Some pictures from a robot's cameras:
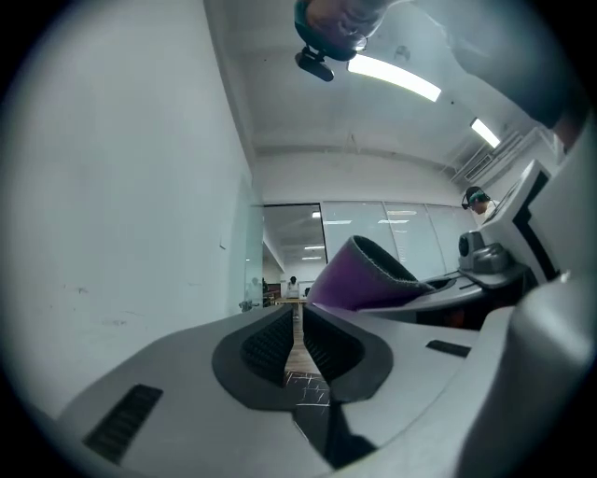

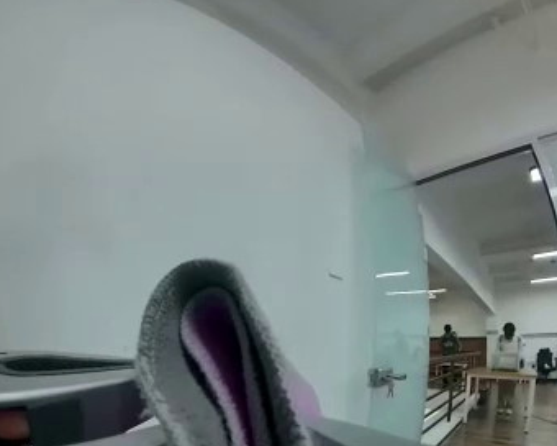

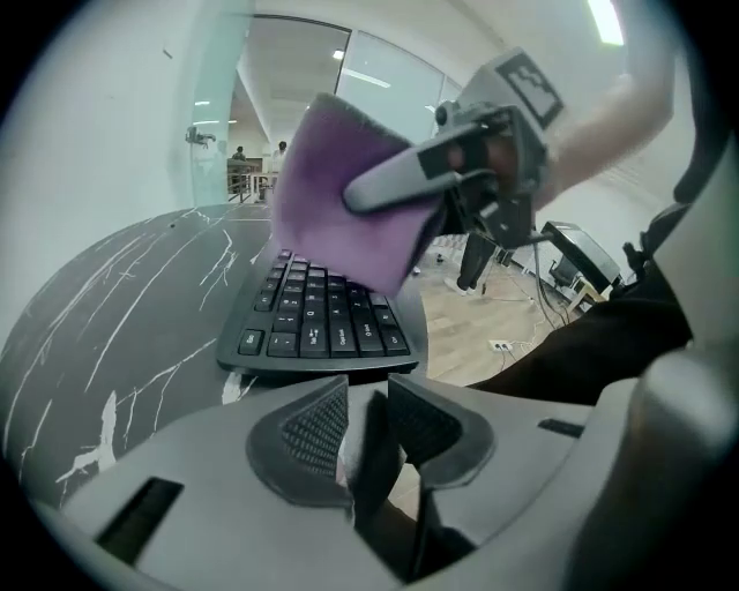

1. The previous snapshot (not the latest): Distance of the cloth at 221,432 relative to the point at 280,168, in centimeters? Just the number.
98.4
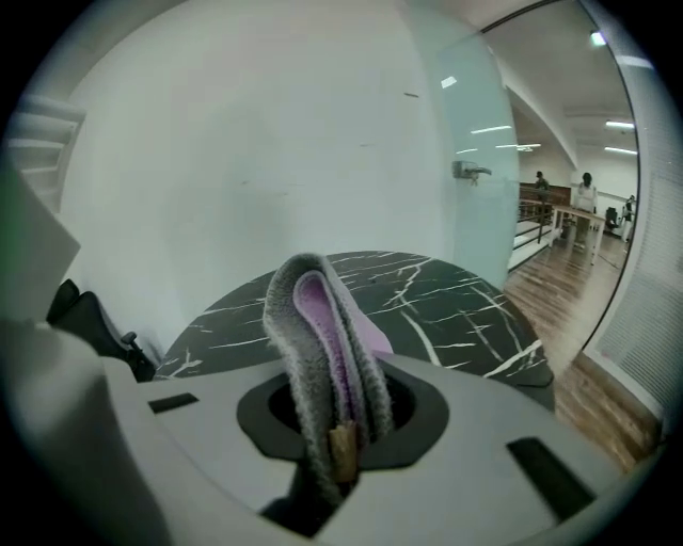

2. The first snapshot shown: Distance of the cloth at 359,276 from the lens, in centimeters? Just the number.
9.8
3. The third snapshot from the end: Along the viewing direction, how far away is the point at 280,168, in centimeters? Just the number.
100.5
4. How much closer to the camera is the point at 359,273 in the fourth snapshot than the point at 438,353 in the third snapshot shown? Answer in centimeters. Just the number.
70.8
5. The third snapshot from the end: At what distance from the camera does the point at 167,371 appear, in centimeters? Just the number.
7.4
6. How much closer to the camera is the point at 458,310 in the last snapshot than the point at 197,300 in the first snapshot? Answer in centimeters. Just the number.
32.3
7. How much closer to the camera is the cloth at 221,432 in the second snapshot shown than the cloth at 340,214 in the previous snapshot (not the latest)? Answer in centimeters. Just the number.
6.5
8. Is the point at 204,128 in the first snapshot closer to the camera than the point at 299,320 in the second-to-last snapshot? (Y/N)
N
